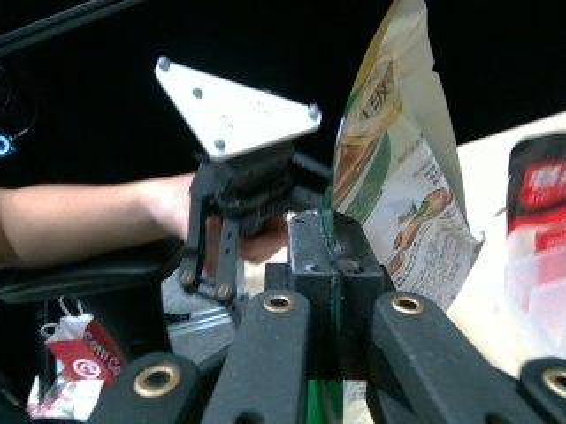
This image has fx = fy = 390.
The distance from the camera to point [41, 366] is 42 inches.
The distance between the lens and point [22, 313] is 42 inches.
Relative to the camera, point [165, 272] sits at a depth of 15 inches.
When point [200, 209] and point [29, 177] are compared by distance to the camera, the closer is point [200, 209].
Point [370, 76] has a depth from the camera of 4 inches.
